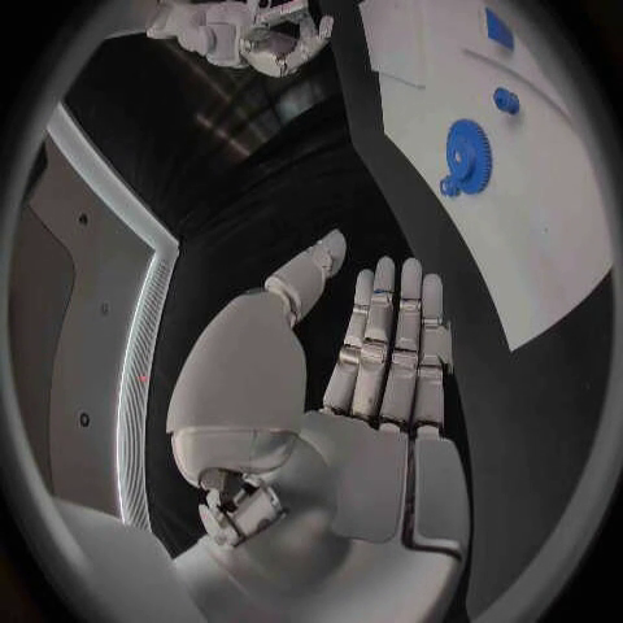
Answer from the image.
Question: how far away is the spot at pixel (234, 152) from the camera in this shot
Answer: approximately 117 centimeters

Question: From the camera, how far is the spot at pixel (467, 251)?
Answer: approximately 16 centimeters

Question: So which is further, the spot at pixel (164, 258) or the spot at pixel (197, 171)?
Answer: the spot at pixel (164, 258)

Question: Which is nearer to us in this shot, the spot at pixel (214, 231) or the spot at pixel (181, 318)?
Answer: the spot at pixel (181, 318)

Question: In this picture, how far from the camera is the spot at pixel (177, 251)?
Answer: approximately 154 centimeters

